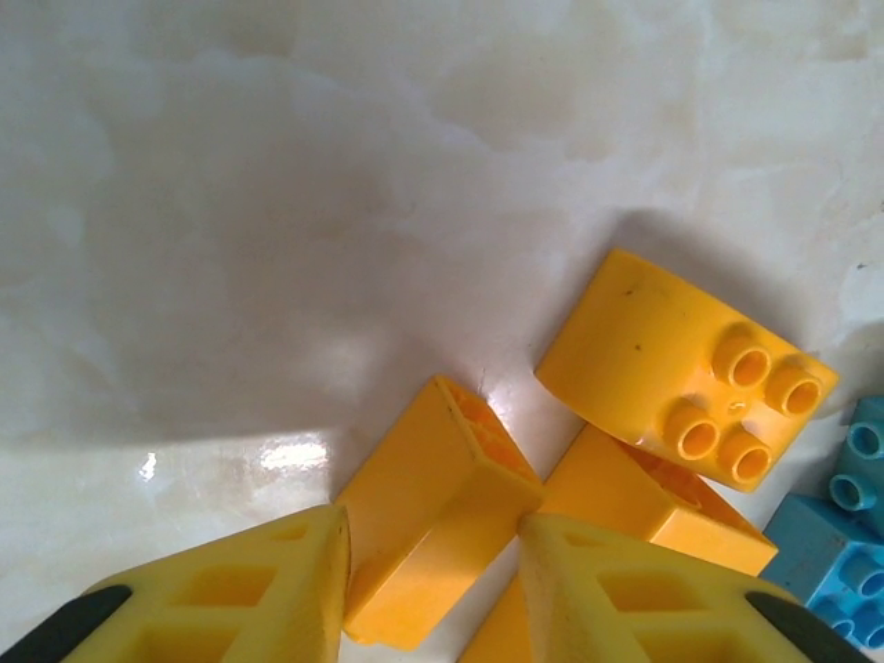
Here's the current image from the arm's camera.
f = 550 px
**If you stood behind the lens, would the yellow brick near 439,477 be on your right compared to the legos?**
no

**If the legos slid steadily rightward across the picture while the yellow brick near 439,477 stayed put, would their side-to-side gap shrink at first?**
no

